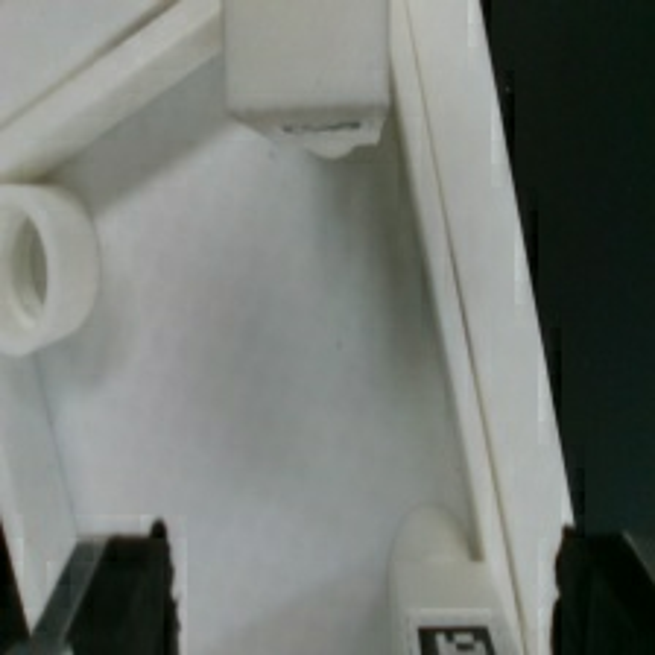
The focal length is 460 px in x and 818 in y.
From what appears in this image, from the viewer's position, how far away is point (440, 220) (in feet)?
0.475

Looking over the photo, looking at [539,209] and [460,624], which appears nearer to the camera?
[460,624]

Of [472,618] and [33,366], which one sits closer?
[472,618]

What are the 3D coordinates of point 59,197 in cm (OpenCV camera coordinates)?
(-9.8, -2.5, 16.7)

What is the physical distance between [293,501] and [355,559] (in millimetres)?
28

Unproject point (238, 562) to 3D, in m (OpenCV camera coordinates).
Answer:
(-0.038, 0.055, 0.186)

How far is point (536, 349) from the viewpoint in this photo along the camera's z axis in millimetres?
146

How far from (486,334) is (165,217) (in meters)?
0.119

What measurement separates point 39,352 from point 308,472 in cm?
11.1

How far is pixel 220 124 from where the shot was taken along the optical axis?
17.2 centimetres

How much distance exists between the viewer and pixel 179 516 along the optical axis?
0.186 meters

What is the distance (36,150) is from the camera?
0.511 ft

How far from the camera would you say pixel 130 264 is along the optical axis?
0.179 meters

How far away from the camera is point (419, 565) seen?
0.155 meters

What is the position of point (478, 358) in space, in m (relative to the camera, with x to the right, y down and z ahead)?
(0.047, 0.006, 0.148)

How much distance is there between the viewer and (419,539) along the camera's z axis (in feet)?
0.573

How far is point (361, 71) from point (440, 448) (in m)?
0.113

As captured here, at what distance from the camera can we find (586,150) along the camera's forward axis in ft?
0.550

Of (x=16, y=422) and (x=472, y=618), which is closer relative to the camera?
(x=472, y=618)

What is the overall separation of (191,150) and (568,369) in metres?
0.149

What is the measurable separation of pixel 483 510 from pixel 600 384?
0.059 m
